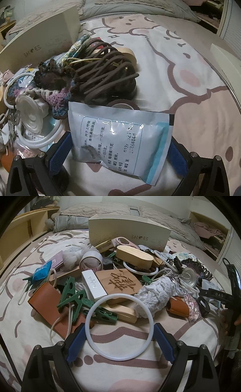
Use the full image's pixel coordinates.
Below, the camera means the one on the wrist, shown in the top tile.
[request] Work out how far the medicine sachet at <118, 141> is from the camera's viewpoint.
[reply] 7.5 centimeters
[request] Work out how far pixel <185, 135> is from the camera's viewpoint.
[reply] 10.0 centimeters
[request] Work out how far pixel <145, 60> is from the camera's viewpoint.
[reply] 18.9 centimeters
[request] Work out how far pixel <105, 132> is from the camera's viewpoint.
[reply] 7.9 centimeters
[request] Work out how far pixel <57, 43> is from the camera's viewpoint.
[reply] 20.4 centimeters
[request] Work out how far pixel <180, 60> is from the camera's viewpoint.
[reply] 19.4 centimeters
